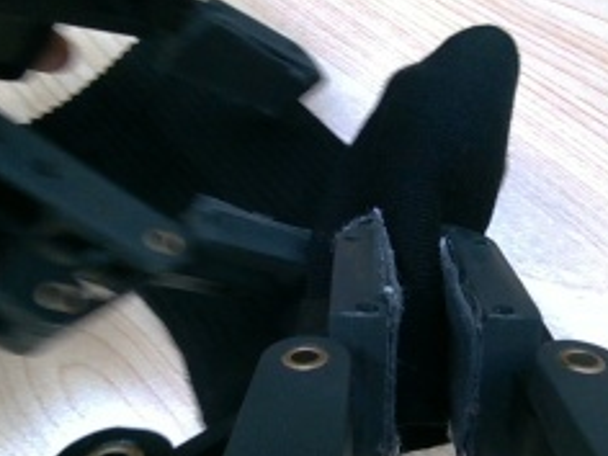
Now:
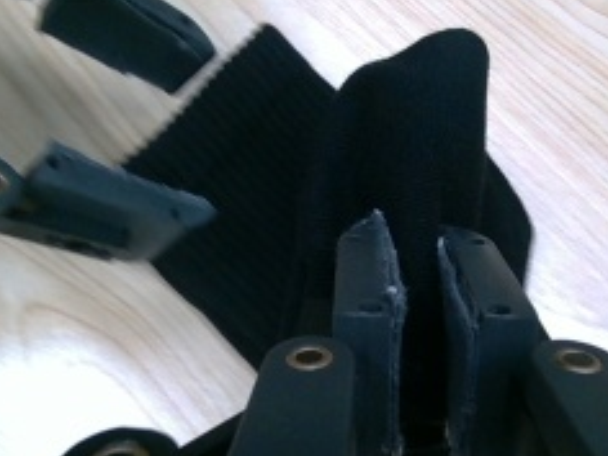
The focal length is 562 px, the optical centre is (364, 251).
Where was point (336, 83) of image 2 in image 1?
hidden
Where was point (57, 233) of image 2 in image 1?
moved
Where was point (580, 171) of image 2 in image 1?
[554, 138]
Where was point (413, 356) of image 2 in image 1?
moved
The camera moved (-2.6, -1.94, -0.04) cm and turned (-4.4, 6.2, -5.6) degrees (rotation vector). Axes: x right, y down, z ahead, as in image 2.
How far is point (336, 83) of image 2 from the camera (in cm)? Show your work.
Match in image 1: hidden, so can't triangulate
Depth by eye ≈ 18.9 cm
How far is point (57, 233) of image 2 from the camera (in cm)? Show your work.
Match in image 1: it moved, so can't triangulate
Depth by eye ≈ 11.3 cm
